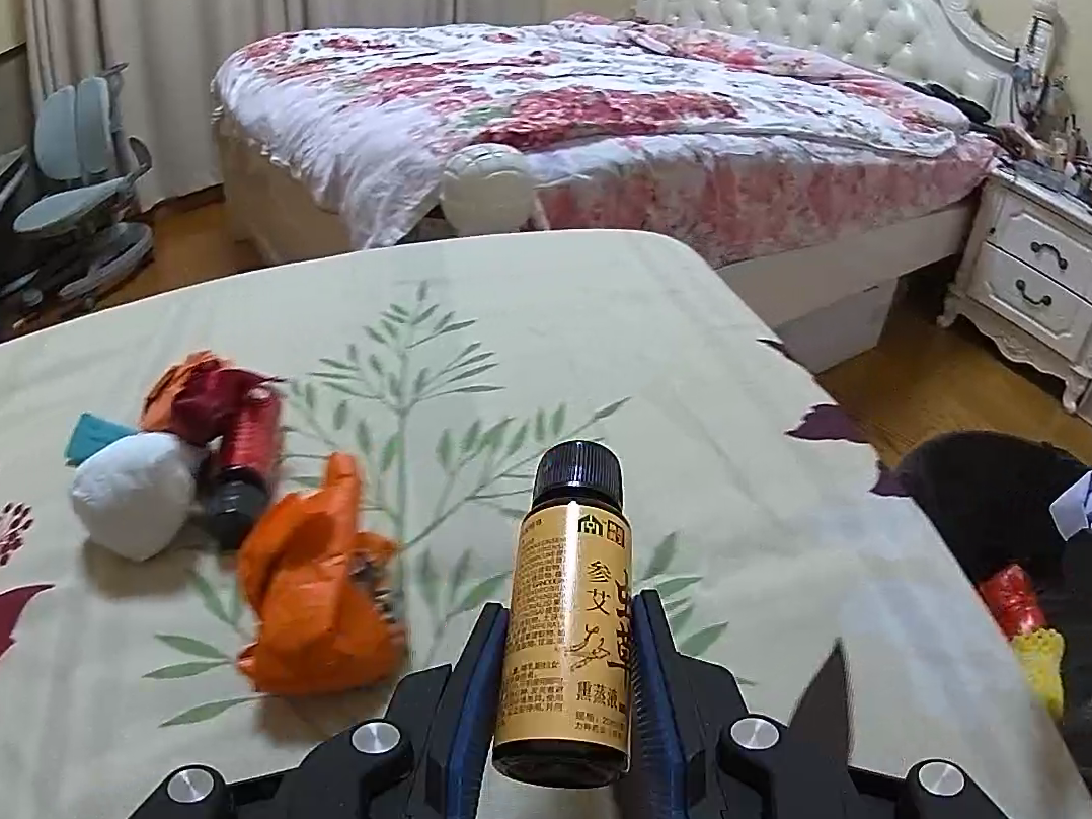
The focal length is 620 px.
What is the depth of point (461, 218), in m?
0.573
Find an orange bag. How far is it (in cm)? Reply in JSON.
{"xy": [309, 573], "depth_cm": 15.4}
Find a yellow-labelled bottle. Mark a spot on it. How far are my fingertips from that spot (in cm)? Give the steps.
Where the fingertips would meet: at (562, 628), depth ≈ 13.1 cm
Yellow-labelled bottle: at (568, 655), depth ≈ 10.1 cm
Forward = object depth - fingertip depth = 10.1 - 13.1 = -3.0 cm
Right of the fingertips ≈ 0.1 cm
Down from the fingertips ≈ -0.3 cm
Total distance = √(forward² + right² + down²) = √((-3.0)² + 0.1² + (-0.3)²) = 3.0 cm
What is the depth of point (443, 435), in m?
0.248
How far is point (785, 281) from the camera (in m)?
1.047
